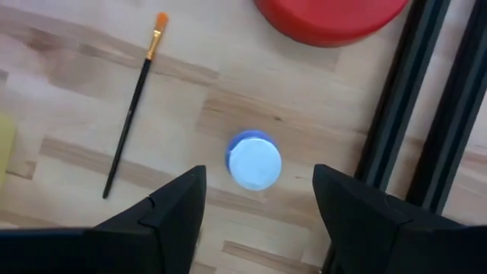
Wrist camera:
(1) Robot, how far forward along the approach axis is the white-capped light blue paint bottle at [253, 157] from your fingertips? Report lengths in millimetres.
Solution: About 17mm.
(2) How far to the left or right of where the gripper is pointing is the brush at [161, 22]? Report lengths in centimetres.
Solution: 8.1cm to the left.
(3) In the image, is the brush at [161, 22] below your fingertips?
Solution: No.
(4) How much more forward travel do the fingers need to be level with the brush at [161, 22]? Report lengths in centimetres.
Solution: About 14.0cm.
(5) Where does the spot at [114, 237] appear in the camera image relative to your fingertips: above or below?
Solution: Below.
